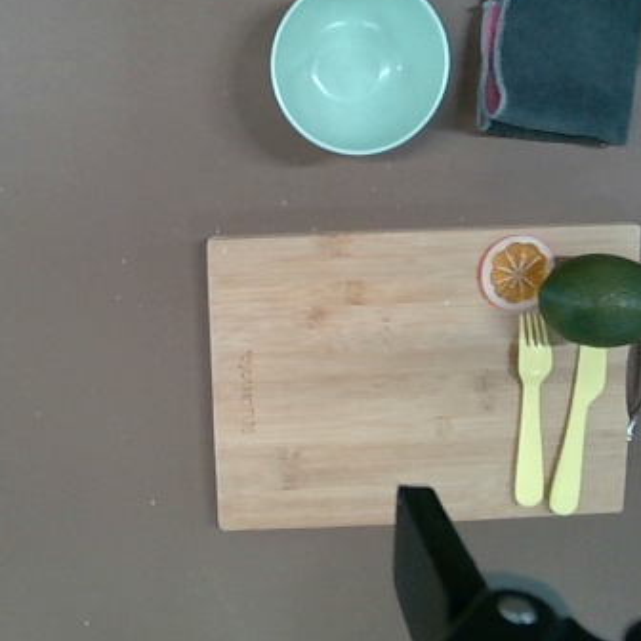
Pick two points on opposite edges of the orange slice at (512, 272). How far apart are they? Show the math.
Real span: about 5.7 cm
Endpoints: (498, 306), (529, 237)
Span in pixels = sqrt((529 - 498)^2 + (306 - 237)^2) = 76 px
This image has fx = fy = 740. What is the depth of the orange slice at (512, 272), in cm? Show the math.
Distance = focal length * real span / span in pixels = 740 * 5.7 / 76 = 55.5 cm
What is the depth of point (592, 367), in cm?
56.8
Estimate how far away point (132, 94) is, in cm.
54.7
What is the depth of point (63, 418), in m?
0.589
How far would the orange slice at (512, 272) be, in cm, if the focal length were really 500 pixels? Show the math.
Distance = focal length * real span / span in pixels = 500 * 5.7 / 76 = 37.5 cm
